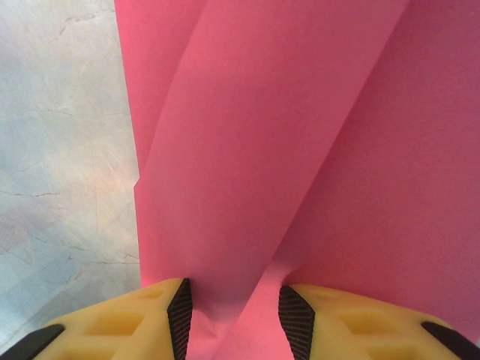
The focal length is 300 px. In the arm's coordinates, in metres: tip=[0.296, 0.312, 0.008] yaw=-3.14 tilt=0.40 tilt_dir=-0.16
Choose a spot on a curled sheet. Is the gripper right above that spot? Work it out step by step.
Curled sheet: at (307, 131)
Where the gripper would land: (241, 292)
Gap right in the picture ≈ 0.017 m
Gap up in the picture ≈ 0.053 m
Picture right, in the arm's axes = (cos(yaw), sin(yaw)) = (cos(-3.14), sin(-3.14)) = (-1.000, -0.002)
Picture up, in the arm's axes = (-sin(yaw), cos(yaw)) = (0.002, -1.000)
Move = gap right · picture right + gap up · picture up = 0.017 · (-1.000, -0.002) + 0.053 · (0.002, -1.000) = (-0.017, -0.053) m
Goal = tip + move = (0.296, 0.312) + (-0.017, -0.053) = (0.279, 0.259) m
Length of the move = √((-0.017)² + (-0.053)²) = 0.056 m
Lined up (within 0.02 m)? 0.056 ≥ 0.02, so no
